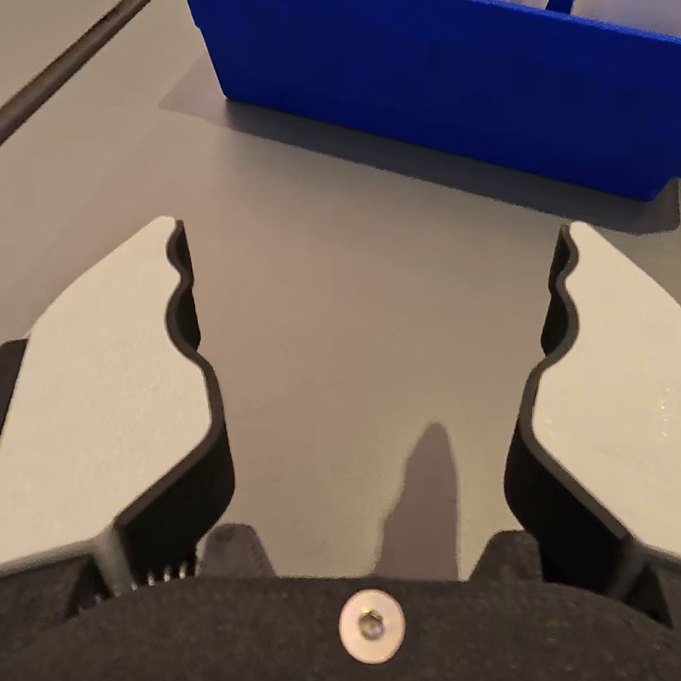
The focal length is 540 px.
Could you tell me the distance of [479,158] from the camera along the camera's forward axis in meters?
0.291

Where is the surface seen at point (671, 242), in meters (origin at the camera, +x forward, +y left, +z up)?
(0.268, -0.177, 0.055)

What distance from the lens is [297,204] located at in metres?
0.286

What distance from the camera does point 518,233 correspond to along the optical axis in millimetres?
273

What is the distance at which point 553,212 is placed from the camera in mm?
278

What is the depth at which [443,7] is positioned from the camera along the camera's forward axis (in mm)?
210

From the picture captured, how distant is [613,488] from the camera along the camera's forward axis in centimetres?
6.8

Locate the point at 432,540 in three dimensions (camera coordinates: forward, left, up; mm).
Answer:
(212, -36, -69)

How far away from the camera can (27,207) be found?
0.946ft

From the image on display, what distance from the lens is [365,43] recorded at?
244mm

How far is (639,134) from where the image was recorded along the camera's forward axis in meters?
0.236

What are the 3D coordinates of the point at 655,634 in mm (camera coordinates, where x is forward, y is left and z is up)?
(53, -29, -26)
